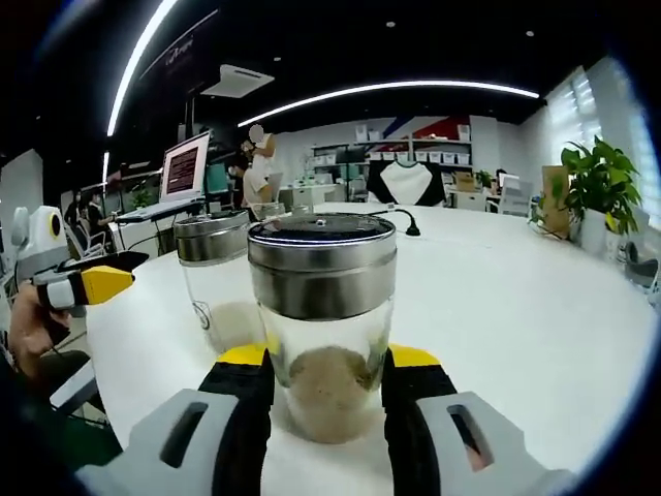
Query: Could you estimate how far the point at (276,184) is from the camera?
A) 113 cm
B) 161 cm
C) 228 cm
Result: C
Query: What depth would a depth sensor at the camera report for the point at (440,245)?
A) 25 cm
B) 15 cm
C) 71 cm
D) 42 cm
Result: D
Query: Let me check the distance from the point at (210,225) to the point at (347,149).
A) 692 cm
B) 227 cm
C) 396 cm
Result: C
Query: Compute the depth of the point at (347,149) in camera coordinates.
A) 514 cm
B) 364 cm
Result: B
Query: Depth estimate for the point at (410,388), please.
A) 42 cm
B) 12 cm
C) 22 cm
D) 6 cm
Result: D
